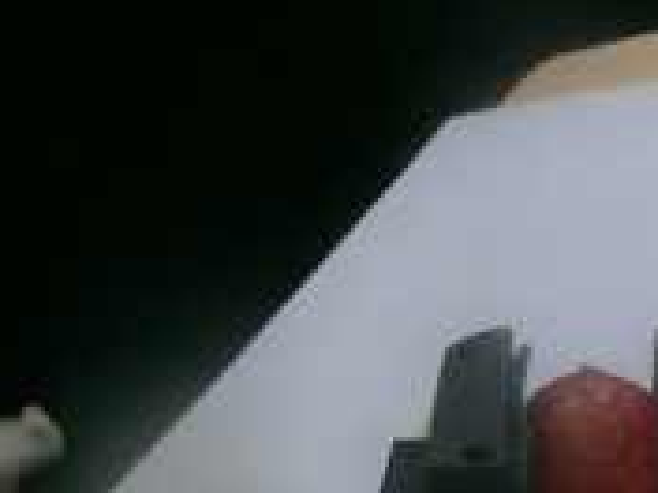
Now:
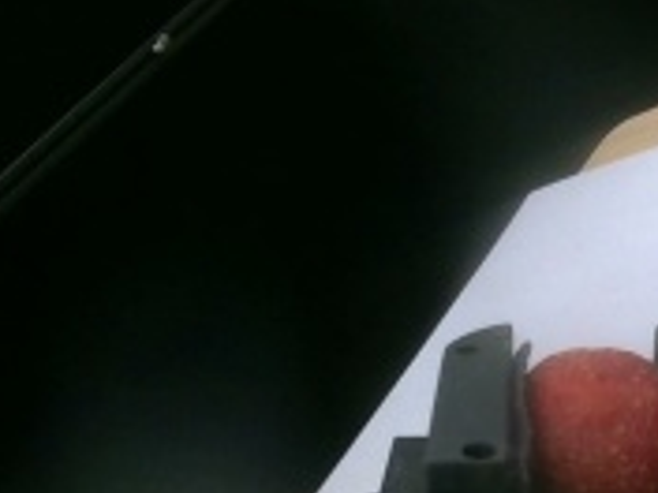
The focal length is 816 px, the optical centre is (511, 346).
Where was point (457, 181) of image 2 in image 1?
[380, 91]
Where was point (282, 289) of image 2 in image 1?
[184, 180]
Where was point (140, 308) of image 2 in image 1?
[26, 181]
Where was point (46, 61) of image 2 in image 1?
out of view
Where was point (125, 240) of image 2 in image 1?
[13, 106]
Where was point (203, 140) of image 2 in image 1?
[110, 8]
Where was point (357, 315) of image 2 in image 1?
[261, 217]
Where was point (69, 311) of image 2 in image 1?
out of view
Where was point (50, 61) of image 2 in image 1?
out of view
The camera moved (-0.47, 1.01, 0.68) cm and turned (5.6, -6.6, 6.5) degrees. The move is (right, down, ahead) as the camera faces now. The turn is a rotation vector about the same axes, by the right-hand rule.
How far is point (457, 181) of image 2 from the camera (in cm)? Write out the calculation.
In image 1: (380, 91)
Lens distortion: small
Corrected for the turn = (380, 91) rotated by (-5.6, 6.6, -6.5) degrees = (455, 189)
Shift in y = 189 - 181 = 8 px, too small to triangulate
Depth ≈ 118.6 cm
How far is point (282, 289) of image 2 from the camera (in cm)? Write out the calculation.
In image 1: (184, 180)
Lens distortion: small
Corrected for the turn = (184, 180) rotated by (-5.6, 6.6, -6.5) degrees = (281, 297)
Shift in y = 297 - 289 = 8 px, too small to triangulate
Depth ≈ 109.9 cm
